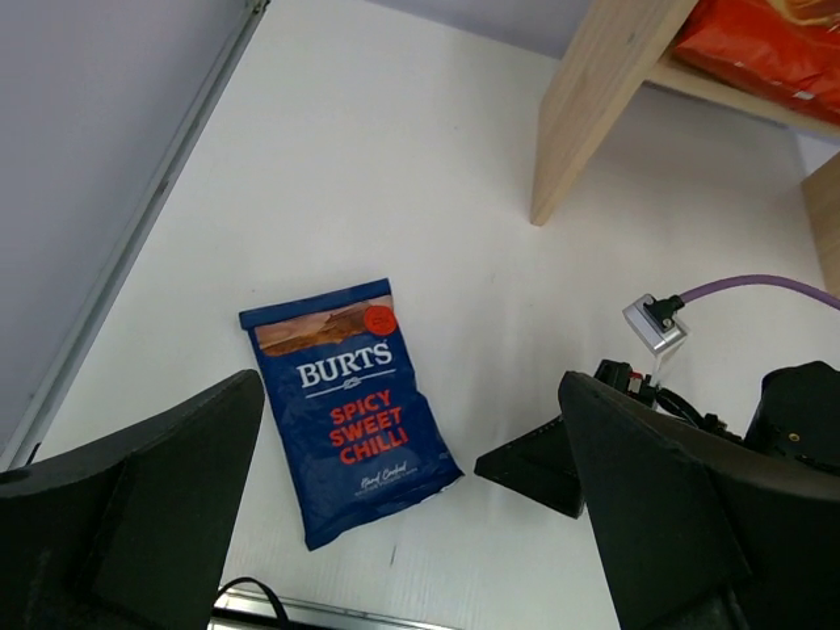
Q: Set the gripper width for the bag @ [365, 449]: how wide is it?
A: 113 millimeters.
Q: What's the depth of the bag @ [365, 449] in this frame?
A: 403 millimeters.
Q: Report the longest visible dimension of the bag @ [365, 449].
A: 191 millimeters.
